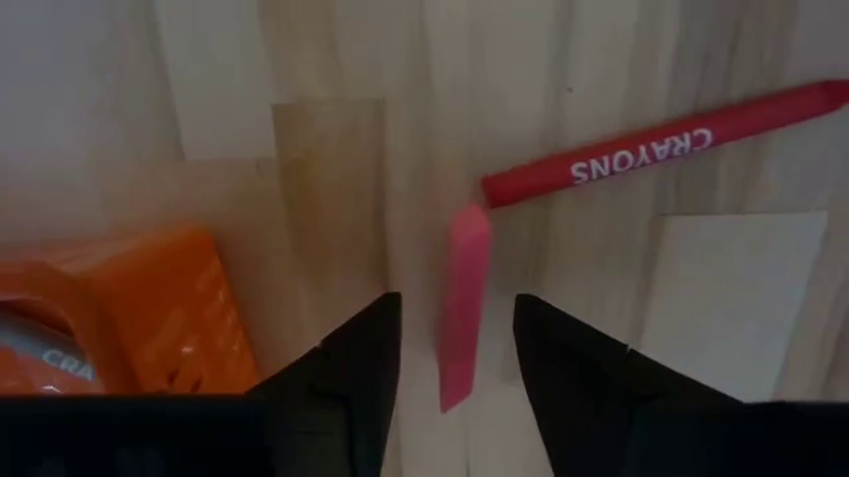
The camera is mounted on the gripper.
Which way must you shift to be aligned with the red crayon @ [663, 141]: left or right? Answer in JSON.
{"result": "right"}
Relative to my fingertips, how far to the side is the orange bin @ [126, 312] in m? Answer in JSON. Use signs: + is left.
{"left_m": 0.059}
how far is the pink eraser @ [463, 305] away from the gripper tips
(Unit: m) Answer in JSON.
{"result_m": 0.006}
